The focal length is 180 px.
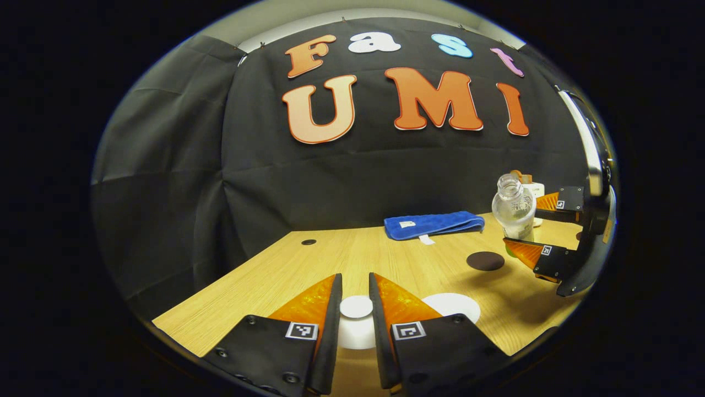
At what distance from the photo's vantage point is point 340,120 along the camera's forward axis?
1.910ft

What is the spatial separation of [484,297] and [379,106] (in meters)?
0.688

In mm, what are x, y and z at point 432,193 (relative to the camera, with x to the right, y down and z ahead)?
(291, -31, 603)

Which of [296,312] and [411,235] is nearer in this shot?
[296,312]

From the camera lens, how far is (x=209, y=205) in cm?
50.6

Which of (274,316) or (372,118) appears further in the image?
(372,118)

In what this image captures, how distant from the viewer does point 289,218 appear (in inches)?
27.51

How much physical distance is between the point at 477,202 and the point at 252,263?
2.624 ft

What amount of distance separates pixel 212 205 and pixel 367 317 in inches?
27.79

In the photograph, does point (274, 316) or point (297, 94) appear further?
point (297, 94)

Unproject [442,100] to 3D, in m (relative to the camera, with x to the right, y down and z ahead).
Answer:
(0.326, -0.419, 0.483)

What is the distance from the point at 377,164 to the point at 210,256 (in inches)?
29.25

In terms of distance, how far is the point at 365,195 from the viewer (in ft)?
2.127

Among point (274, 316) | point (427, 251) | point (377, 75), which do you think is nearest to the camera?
point (274, 316)

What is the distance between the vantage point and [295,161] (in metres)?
0.630

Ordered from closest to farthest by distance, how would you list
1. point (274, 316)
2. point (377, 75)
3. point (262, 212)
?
point (274, 316) → point (377, 75) → point (262, 212)

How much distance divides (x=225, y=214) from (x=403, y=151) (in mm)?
754

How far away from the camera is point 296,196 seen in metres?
0.670

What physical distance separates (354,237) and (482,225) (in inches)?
16.86

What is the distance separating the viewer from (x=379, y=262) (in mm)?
407

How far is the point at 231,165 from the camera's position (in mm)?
606

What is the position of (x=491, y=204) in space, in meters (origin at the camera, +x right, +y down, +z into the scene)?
(0.535, 0.013, 0.527)

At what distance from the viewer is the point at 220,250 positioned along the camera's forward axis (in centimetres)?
53.0
